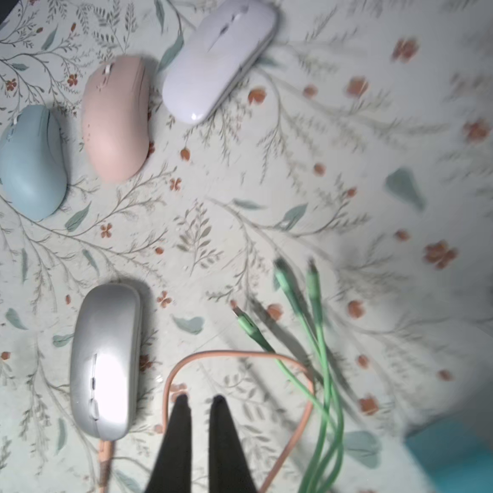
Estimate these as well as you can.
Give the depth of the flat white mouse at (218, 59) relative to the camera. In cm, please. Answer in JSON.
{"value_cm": 22.7}

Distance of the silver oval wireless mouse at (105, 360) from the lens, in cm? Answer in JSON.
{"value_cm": 21.6}

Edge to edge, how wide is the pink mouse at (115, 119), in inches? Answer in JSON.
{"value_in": 2.2}

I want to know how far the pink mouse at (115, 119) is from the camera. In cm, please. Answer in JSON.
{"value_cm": 23.7}

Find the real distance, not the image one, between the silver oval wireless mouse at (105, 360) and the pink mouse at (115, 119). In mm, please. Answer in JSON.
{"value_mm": 180}

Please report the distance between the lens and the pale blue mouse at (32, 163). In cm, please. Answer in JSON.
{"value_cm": 26.1}

